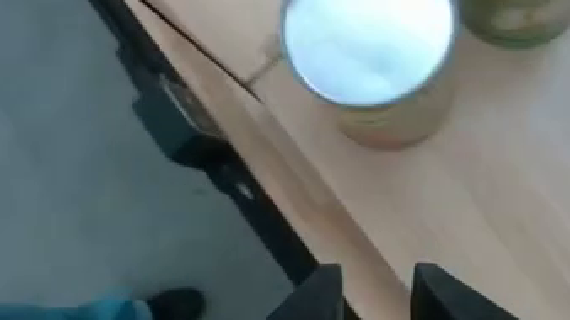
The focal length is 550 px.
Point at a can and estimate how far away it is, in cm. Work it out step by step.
Pixel: (371, 14)
Edge pixels: (281, 34), (450, 48)
Apparent size = √((450 - 281)² + (48 - 34)²) = 170 px
True size ≈ 6.6 cm
Distance from the camera = focal length × true size / apparent size = 550 × 6.6 / 170 = 21.4 cm
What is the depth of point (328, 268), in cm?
10.1
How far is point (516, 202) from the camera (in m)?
0.284
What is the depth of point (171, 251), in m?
1.272
